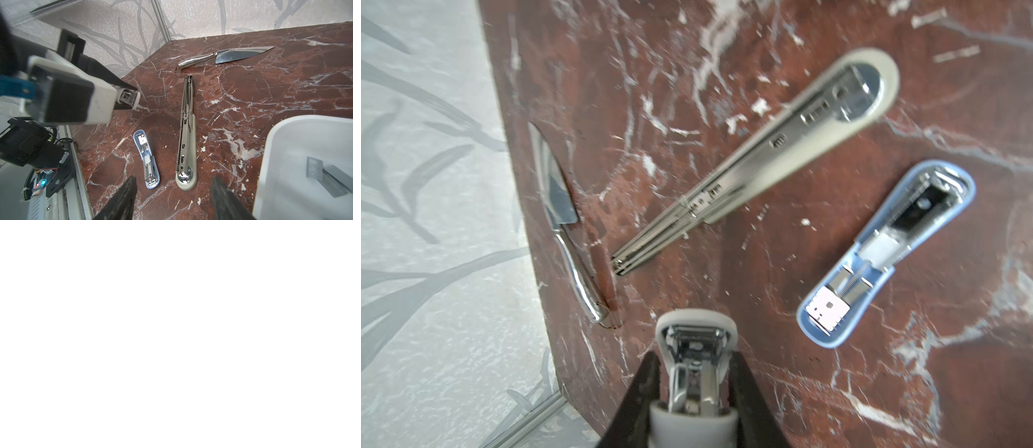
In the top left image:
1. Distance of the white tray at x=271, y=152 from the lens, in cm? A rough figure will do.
14cm
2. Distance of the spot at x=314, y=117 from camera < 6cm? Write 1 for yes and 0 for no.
0
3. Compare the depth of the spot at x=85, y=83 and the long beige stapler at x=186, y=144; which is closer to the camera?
the spot at x=85, y=83
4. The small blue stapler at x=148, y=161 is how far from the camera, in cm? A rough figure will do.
25cm
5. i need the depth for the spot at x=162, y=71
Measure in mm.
547mm
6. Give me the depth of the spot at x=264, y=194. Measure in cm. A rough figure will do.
12cm
